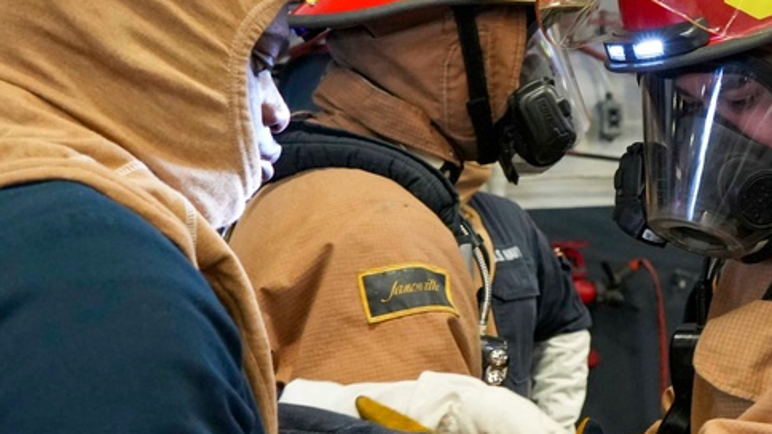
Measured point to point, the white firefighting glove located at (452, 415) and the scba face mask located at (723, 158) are 1 foot apart.
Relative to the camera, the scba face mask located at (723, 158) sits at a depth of 4 feet.
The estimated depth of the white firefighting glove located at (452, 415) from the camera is 4 feet.
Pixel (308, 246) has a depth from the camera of 4 feet.
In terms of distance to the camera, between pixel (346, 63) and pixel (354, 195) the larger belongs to pixel (346, 63).
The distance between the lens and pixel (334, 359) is 4 feet.
